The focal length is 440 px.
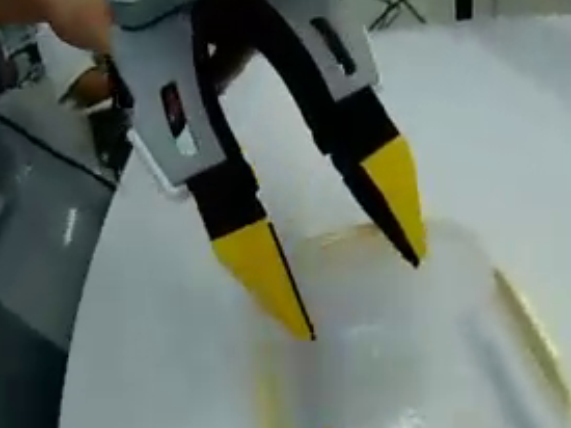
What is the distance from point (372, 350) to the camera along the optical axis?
0.793 feet

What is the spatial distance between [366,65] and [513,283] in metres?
0.17

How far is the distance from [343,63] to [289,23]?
2.6 centimetres

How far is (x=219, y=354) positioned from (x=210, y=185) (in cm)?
15.9

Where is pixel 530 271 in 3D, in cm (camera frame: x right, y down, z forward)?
(15.4, 3.6, 24.7)

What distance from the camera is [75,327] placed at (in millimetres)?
332

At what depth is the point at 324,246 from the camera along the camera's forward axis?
314mm

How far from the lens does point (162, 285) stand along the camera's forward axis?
1.096 feet

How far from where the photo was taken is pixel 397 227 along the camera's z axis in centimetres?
16.6

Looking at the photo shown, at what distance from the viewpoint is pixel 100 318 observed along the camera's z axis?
32.9cm

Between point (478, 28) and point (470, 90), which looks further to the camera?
point (478, 28)

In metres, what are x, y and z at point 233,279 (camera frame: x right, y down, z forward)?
(-0.039, 0.046, 0.316)

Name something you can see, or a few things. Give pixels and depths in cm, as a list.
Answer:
- yellow latches [530, 341]: 21.2 cm

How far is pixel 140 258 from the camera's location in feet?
1.21

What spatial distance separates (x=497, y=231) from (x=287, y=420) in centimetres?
18.9

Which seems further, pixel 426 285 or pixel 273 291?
pixel 426 285

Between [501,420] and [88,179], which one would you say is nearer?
[501,420]

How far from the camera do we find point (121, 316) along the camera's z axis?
323 mm
